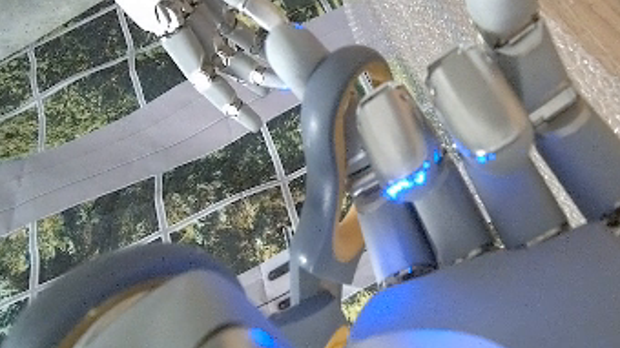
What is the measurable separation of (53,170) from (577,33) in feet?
2.901

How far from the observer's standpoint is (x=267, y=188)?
28.46 inches

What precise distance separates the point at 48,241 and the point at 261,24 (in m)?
0.651

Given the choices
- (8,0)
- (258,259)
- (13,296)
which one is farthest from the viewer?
(8,0)

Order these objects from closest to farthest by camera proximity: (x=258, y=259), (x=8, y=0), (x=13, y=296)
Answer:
(x=258, y=259) → (x=13, y=296) → (x=8, y=0)

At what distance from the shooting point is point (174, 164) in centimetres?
79.6

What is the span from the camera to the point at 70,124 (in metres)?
0.909

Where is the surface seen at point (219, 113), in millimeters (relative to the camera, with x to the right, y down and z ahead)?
(-160, -106, 814)

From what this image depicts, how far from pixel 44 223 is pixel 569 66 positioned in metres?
0.831

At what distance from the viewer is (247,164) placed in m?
0.758

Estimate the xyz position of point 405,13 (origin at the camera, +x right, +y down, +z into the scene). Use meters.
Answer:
(0.137, -0.211, 0.553)

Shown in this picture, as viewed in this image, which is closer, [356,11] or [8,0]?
[356,11]

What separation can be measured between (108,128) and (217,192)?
0.936ft

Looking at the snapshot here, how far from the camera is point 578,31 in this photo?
0.226 meters

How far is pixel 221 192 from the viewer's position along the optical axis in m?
0.741

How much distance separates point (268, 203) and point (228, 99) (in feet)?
1.199

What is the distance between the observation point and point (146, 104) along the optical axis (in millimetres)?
873

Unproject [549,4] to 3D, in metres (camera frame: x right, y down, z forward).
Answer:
(0.160, -0.105, 0.240)

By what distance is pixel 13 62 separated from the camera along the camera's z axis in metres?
1.022

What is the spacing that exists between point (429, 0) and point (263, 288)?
45.2cm

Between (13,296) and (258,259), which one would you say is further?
(13,296)

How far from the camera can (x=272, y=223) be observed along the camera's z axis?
0.688m
